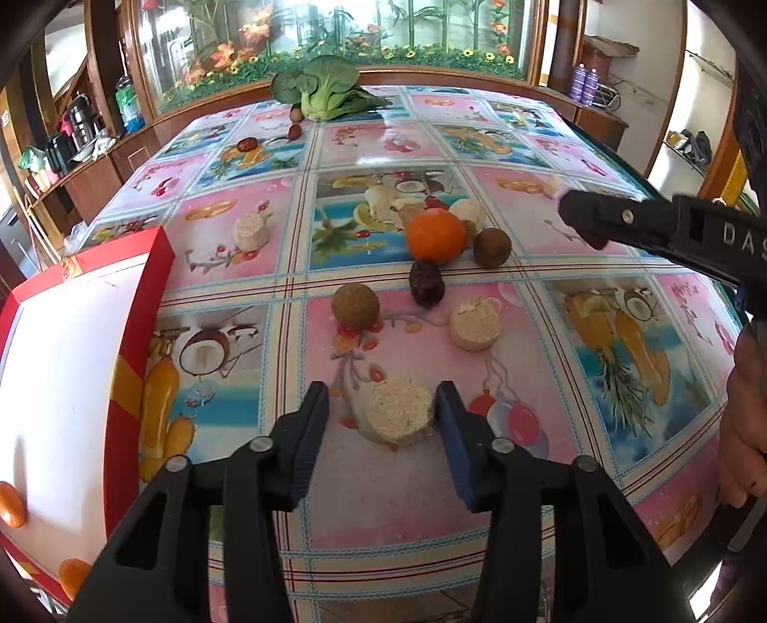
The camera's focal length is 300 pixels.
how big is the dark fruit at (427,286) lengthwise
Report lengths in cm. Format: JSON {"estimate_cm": 2.5}
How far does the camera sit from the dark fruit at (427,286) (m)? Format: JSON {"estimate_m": 0.149}
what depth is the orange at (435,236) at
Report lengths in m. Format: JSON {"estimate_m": 0.154}
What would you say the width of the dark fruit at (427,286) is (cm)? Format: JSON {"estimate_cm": 1.8}
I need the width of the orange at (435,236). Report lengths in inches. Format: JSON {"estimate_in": 1.3}
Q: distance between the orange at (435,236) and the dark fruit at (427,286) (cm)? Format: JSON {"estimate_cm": 2.9}
